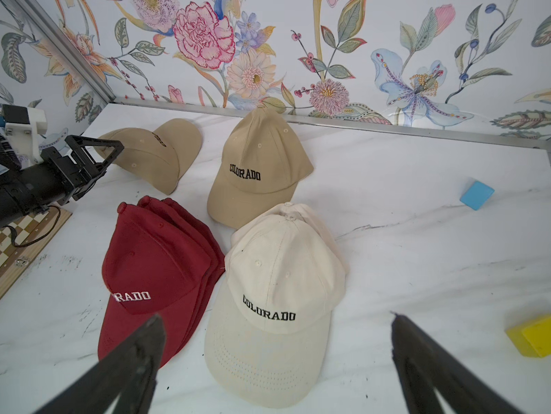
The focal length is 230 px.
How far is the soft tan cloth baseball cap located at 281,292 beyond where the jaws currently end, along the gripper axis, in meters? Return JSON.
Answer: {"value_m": 0.152}
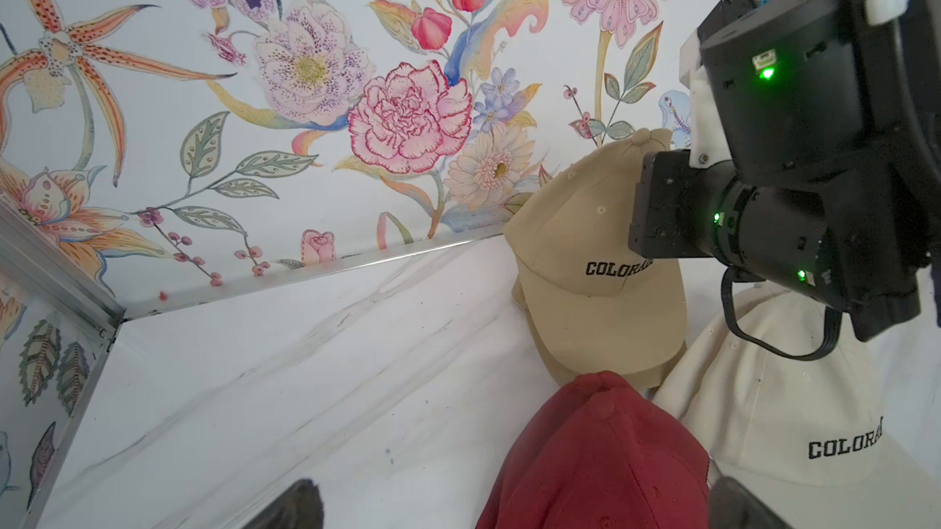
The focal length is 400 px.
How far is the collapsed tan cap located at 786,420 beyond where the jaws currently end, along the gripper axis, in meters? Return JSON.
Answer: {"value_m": 0.174}
